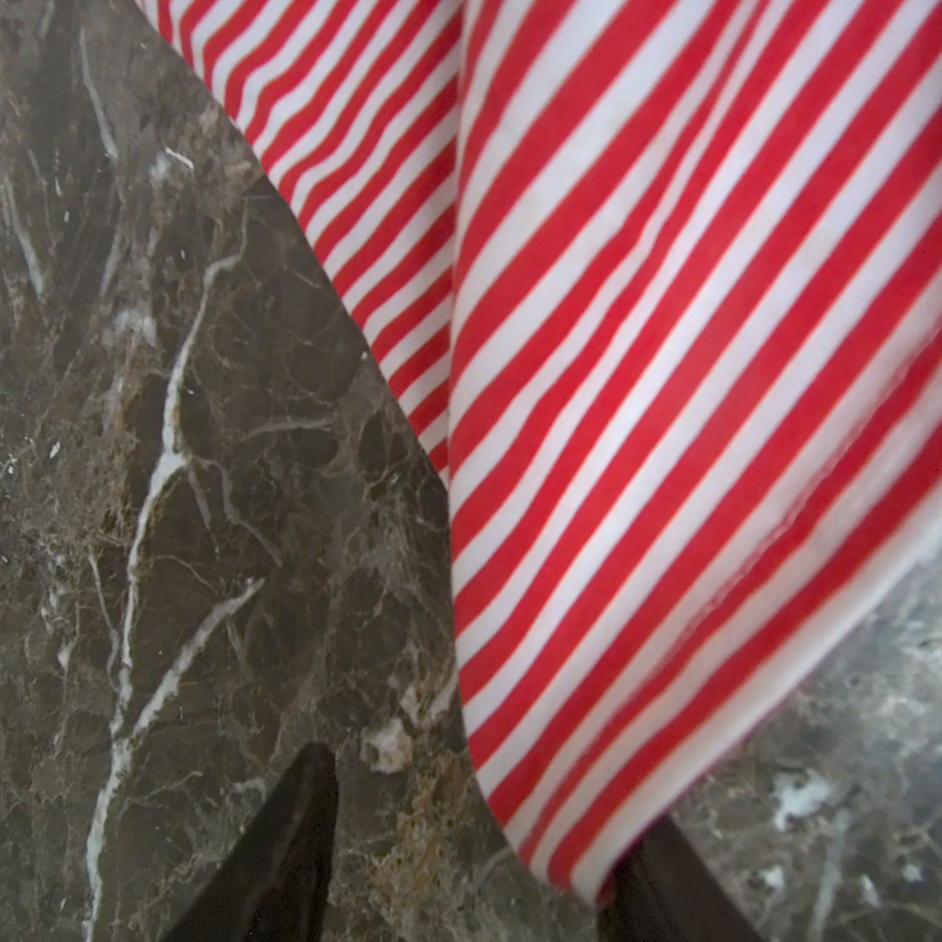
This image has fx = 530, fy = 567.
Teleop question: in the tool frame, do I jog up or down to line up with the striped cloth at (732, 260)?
Shift up.
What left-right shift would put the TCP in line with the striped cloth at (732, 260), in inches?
1.9 inches to the right or so.
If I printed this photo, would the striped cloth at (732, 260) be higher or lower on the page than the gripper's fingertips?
The striped cloth at (732, 260) is higher in the photo.
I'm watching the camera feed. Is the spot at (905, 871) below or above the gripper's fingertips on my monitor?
In the image, the spot at (905, 871) is below the gripper's fingertips.
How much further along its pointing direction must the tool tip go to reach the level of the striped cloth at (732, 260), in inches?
1.4 inches from the fingertips.
